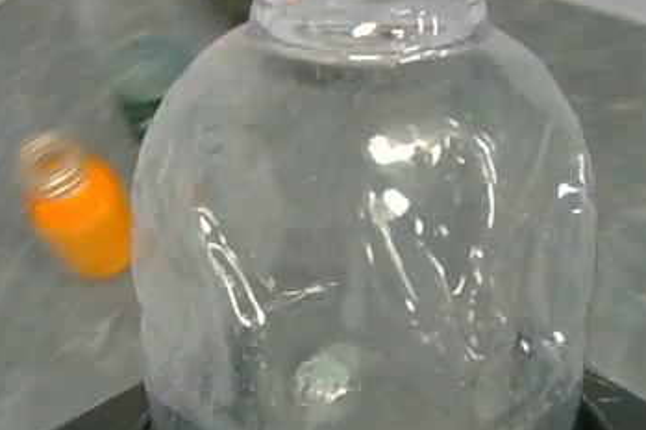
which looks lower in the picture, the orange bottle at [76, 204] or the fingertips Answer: The fingertips are lower in the picture.
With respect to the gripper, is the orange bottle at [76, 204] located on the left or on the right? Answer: The orange bottle at [76, 204]? left.
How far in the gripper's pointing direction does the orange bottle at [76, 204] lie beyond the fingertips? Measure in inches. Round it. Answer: About 9 inches.
